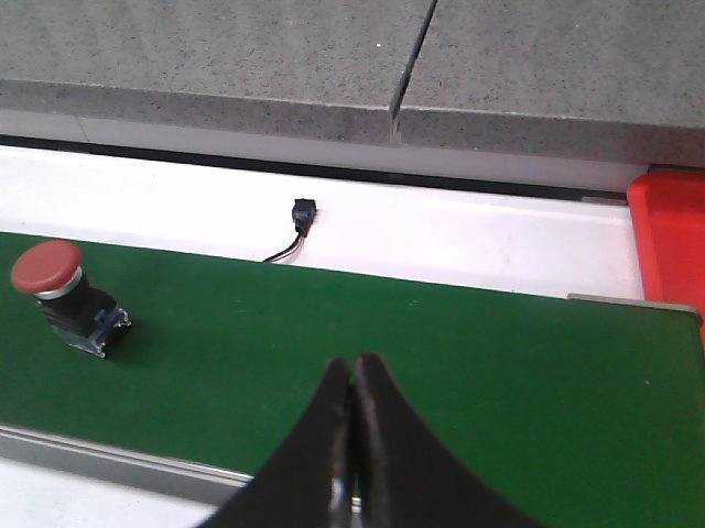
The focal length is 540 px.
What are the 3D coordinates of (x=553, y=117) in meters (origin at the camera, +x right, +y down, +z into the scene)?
(0.164, -0.108, 0.439)

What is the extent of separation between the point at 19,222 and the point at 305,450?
1.913ft

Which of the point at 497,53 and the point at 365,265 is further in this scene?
the point at 497,53

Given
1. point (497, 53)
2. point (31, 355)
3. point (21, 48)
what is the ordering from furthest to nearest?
point (21, 48) > point (497, 53) > point (31, 355)

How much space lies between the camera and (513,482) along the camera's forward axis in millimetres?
279

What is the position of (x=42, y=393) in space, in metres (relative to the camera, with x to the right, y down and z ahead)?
(-0.189, 0.087, 0.336)

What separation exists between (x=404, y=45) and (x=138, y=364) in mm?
383

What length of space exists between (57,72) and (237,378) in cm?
41.8

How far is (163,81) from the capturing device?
52.8 cm

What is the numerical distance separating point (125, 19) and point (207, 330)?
0.455 metres

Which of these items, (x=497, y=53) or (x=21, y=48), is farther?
(x=21, y=48)

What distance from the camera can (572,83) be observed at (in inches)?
18.41

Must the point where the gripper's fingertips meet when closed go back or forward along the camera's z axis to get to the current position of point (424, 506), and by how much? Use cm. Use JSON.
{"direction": "back", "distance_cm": 5.4}

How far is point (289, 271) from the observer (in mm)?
383

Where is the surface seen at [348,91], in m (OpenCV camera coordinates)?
(-0.001, -0.144, 0.489)

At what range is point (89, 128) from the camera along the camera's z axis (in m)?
0.604

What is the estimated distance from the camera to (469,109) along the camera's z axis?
1.491 feet

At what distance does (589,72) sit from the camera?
47.7 centimetres

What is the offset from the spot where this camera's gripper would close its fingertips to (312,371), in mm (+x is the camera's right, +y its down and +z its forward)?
(-26, 41, 214)

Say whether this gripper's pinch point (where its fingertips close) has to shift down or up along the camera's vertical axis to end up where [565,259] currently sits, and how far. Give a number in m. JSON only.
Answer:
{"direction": "up", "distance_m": 0.026}

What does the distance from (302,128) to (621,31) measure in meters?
0.317

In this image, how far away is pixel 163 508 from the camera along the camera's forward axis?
0.352 metres

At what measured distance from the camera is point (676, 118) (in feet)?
1.393

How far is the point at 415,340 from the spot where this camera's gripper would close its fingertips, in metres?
0.227

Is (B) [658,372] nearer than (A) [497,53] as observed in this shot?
Yes

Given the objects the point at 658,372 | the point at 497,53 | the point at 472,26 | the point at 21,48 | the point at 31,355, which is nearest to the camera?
the point at 658,372

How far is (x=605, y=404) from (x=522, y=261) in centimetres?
17.6
